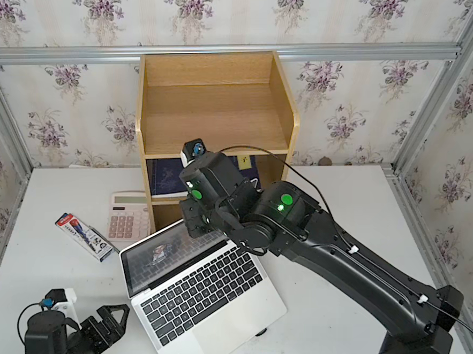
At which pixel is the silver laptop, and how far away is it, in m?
(196, 301), 0.857 m
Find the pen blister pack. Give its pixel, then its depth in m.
(87, 236), 1.043 m
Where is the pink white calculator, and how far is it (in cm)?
(128, 214), 107.5 cm
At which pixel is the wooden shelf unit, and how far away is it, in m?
(242, 106), 0.918 m
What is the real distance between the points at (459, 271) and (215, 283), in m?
0.659
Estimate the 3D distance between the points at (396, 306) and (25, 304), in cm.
58.8
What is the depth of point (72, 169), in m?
1.249
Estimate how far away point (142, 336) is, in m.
0.806
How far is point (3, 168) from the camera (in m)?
1.139
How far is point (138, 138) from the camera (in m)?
0.765
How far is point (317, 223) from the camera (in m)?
0.470
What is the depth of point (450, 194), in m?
1.061
